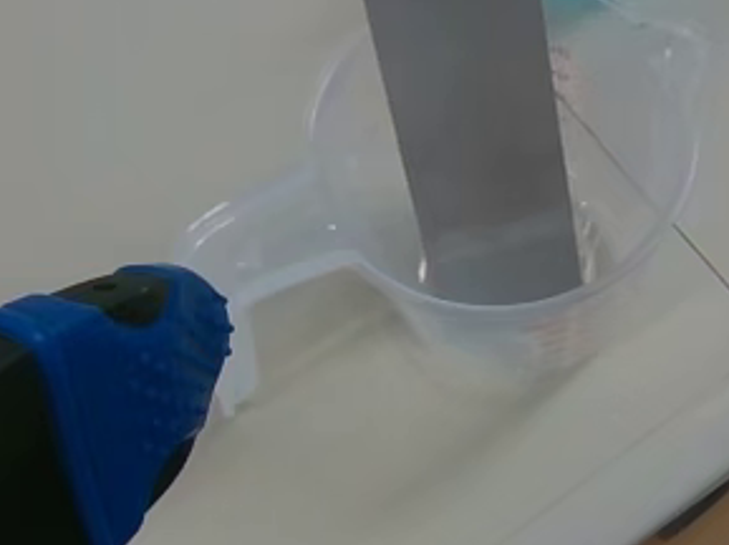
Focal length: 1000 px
Compare the depth of the surface at x=266, y=69 and the surface at x=228, y=480; which is closer to the camera?
the surface at x=228, y=480

Compare the depth of the surface at x=296, y=309 and the surface at x=505, y=145; which is closer to the camera?
the surface at x=505, y=145

Say the depth of the surface at x=336, y=167. I need it in cm.
33 cm

How far back from the lens is the surface at x=203, y=23, in cm?
37 cm

Check: the surface at x=243, y=140 nearer than 66 cm to camera?
yes

Can you measure the surface at x=243, y=140 to the surface at x=336, y=167, in cm?
3 cm

